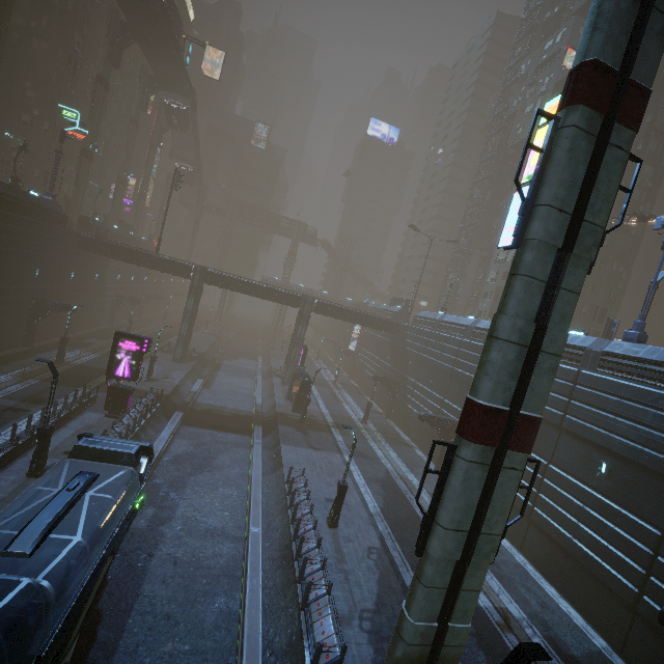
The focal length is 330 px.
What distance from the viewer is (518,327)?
876 cm

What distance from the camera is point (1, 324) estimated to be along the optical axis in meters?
28.4

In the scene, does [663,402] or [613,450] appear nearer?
[663,402]

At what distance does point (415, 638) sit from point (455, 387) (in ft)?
77.1

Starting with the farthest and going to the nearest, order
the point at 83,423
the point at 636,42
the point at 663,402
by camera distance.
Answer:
the point at 83,423
the point at 663,402
the point at 636,42

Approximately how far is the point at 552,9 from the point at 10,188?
257 ft

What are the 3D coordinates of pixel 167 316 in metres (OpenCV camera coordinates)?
(-35.01, -3.20, 70.69)

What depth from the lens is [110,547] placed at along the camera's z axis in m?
10.2

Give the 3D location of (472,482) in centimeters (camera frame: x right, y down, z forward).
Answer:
(386, 415, 912)

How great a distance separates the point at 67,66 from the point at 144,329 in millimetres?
35323

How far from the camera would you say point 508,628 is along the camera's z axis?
14781mm

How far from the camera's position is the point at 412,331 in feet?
136

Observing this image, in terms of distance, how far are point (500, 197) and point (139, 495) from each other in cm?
6132

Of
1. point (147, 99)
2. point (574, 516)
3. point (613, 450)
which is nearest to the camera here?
point (613, 450)

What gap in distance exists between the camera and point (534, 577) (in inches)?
737

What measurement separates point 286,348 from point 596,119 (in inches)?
2629

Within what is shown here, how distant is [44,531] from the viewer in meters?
8.14

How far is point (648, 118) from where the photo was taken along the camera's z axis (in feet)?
132

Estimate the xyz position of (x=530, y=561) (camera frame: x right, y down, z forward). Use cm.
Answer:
(1200, 1388, 2005)

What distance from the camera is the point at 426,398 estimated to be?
34.6 m

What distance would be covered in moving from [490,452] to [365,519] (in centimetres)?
1339

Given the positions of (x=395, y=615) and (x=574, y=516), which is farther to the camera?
(x=574, y=516)

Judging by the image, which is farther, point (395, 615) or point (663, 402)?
point (663, 402)
